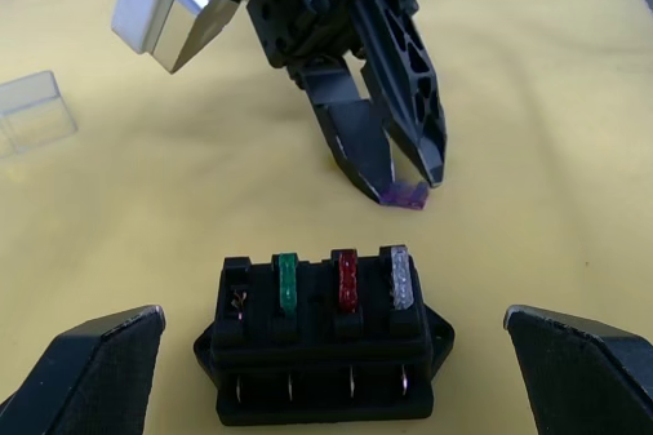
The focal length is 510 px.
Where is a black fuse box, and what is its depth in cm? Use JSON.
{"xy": [331, 353], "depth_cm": 13.8}
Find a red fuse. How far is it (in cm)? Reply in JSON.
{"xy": [347, 257], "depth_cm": 14.6}
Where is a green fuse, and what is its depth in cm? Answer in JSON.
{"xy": [288, 260], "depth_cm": 14.7}
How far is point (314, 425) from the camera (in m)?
0.153
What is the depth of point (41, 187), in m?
0.245
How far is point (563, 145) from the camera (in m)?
0.221
